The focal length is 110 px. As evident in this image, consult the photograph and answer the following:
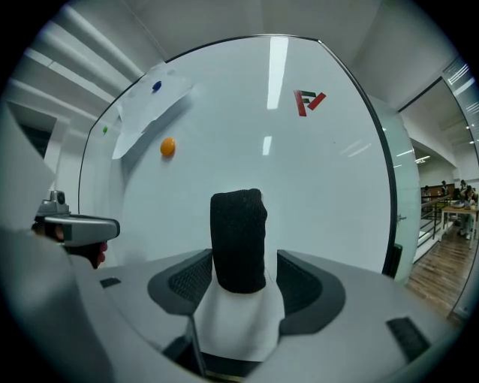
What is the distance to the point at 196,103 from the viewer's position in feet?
0.538

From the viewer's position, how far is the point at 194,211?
0.148 metres

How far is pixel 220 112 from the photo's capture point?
154 millimetres

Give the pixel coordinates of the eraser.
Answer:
[240,240]

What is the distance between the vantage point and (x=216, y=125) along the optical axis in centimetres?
15.3

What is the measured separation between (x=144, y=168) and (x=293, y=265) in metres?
0.252

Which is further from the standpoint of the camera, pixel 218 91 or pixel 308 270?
pixel 218 91

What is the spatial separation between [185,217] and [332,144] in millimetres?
230

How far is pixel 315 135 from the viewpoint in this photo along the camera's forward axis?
12.8 cm

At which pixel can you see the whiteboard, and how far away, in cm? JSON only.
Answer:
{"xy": [315, 173], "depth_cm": 12.5}

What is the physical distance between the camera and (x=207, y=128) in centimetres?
15.5

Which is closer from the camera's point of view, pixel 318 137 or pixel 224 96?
pixel 318 137

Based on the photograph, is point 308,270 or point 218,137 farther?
point 218,137

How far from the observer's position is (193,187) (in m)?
0.150

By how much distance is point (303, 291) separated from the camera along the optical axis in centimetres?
4.7

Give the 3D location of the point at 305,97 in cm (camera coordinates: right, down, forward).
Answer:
(10.2, -14.7, 13.4)

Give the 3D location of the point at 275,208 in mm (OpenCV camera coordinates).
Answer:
(42, 20, 131)

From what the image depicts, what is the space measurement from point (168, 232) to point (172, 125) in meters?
0.181

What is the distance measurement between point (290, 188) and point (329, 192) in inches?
2.07
